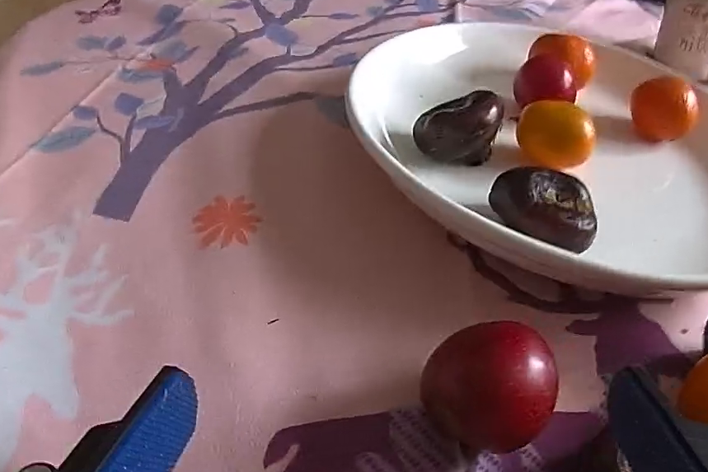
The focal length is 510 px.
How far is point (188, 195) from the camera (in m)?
0.228
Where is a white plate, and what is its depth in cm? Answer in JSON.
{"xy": [697, 212], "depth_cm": 24.2}
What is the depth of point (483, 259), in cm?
21.2
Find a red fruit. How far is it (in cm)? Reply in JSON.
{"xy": [491, 379], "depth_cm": 12.9}
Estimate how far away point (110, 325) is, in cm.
16.9
